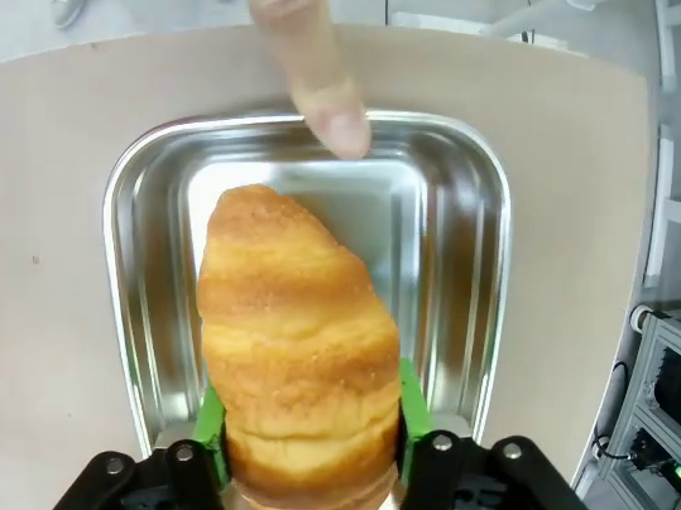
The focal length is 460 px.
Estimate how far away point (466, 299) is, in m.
0.160
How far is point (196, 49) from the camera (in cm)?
16.8
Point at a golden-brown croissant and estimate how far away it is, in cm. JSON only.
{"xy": [301, 357], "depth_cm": 10.9}
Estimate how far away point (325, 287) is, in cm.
11.3
